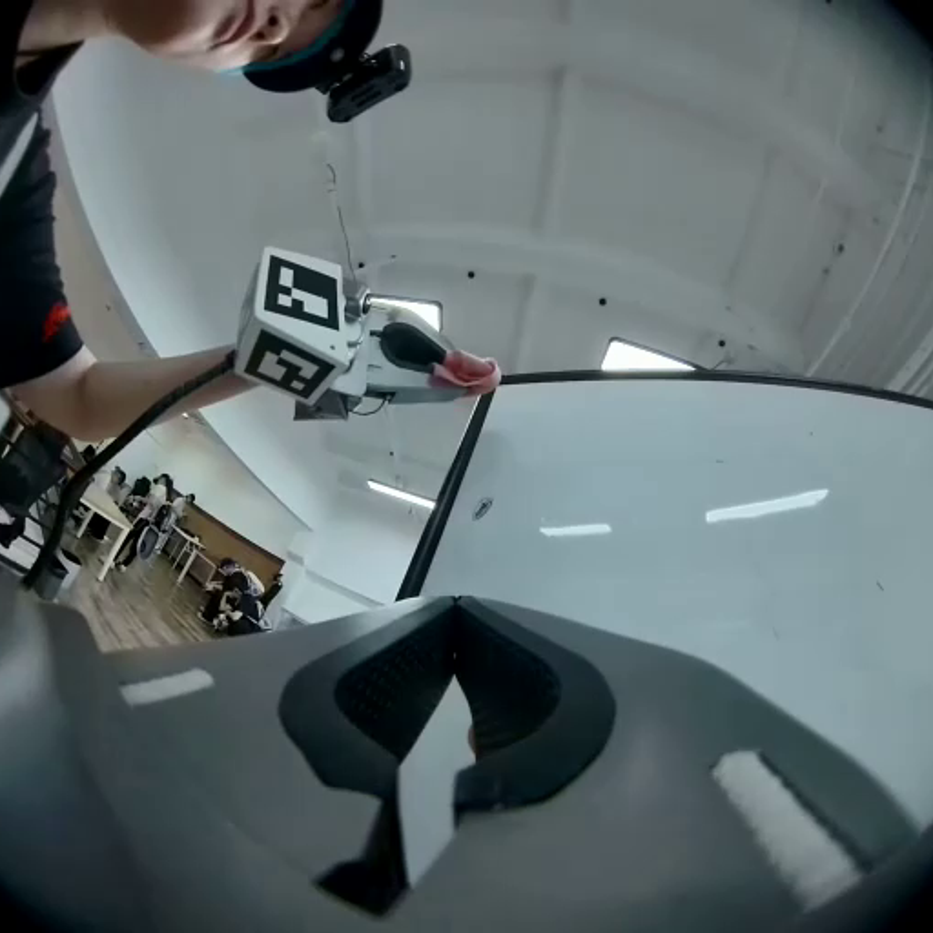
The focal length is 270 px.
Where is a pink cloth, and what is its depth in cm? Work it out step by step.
Position in the image: (472, 374)
Endpoints: (436, 365), (499, 382)
Size in pixels = sqrt((499 - 436)^2 + (382 - 365)^2) = 65 px
Real size: about 6.4 cm
Distance = focal length * real size / size in pixels = 270 * 6.4 / 65 = 26.6 cm
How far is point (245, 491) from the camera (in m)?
4.914
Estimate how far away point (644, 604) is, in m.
0.168
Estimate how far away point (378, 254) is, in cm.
209.8
